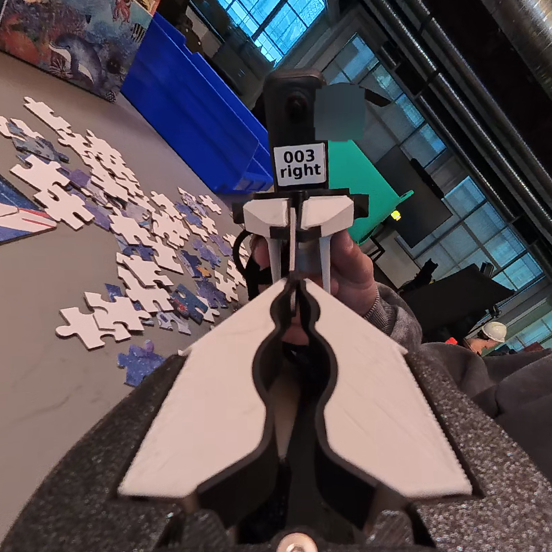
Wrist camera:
- How far away does the point at (515, 410) sit from the point where this was shot, in m?
- 0.303 m
- How far away does the point at (369, 289) sit from the point where this was shot, in m?
- 0.303 m
- How far away does the point at (277, 303) sit from the point where this was shot, in m?
- 0.117 m
- How far away does the point at (549, 177) sit from the point where this was shot, in m?
- 4.493 m
- How far away does the point at (447, 15) sit from the point where this was shot, in m?
- 4.756 m
- How far away does the point at (282, 485) sit from the point where this was shot, in m?
- 0.224 m
- What depth would a depth sensor at the camera report for the point at (192, 273), in m?
- 0.345 m
